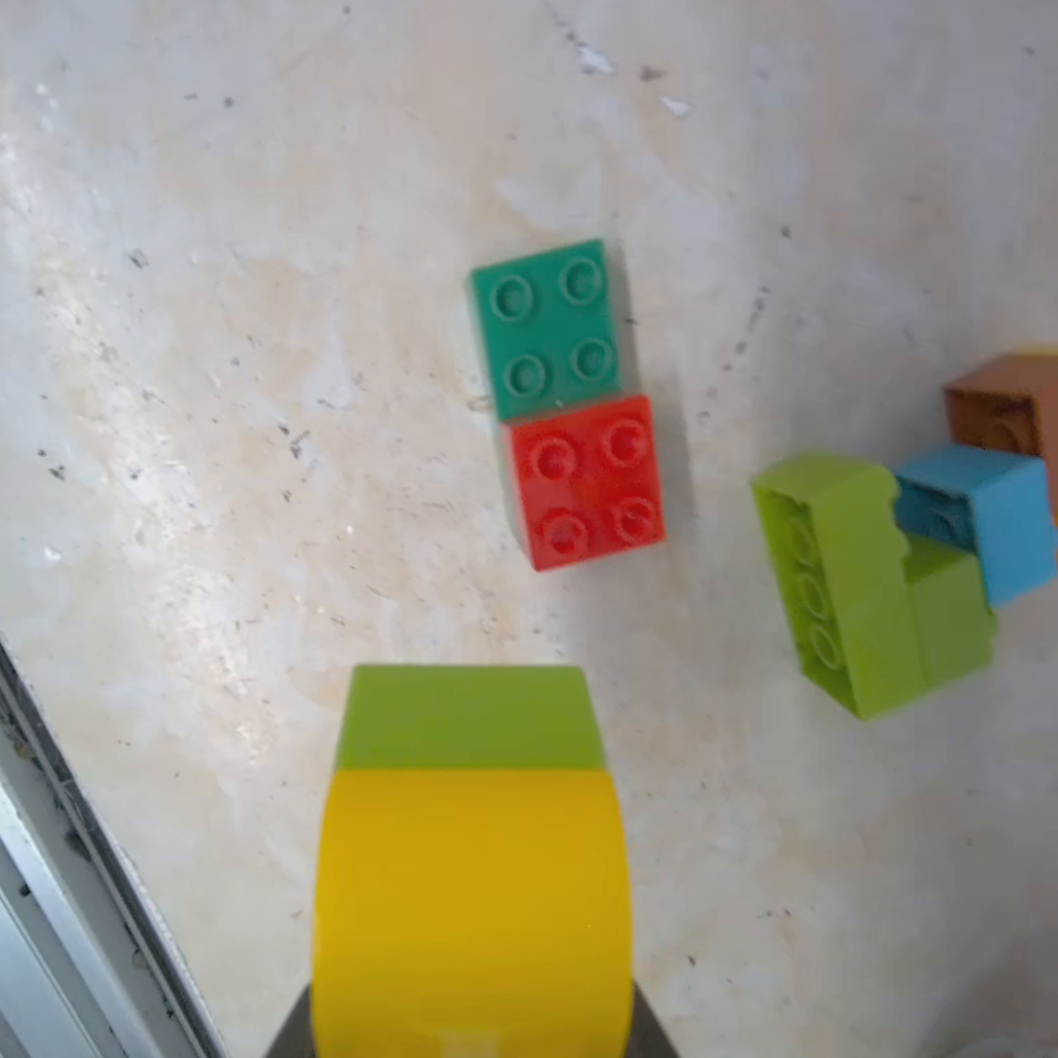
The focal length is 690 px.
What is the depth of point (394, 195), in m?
0.167
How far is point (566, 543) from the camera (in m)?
0.158
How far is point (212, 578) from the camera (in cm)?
19.3
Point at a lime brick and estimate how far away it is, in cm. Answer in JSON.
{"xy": [421, 715], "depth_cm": 8.8}
